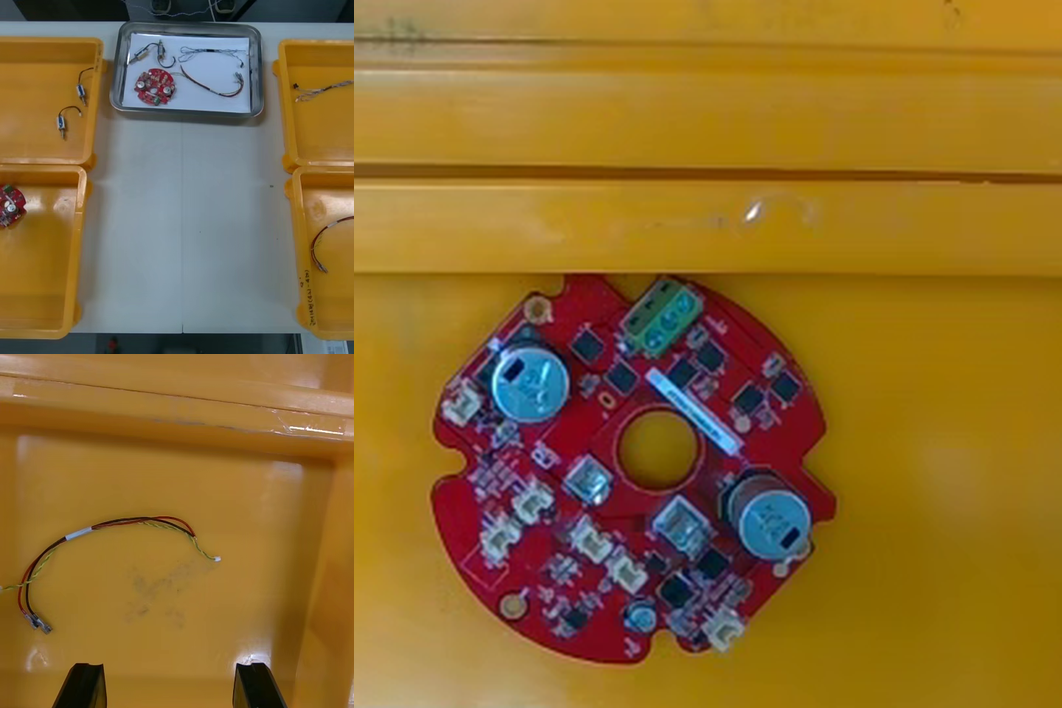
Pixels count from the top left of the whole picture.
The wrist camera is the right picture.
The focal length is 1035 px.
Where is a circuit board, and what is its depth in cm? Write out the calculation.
Location: (633, 465)
Endpoints: (495, 614), (764, 326)
Span in pixels = √((764 − 495)² + (614 − 326)²) = 394 px
Actual span ≈ 9.2 cm
Depth = focal length × actual span / span in pixels = 1035 × 9.2 / 394 = 24.2 cm
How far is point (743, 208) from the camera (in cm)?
16.6
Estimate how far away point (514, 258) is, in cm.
16.9
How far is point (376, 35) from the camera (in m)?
0.216
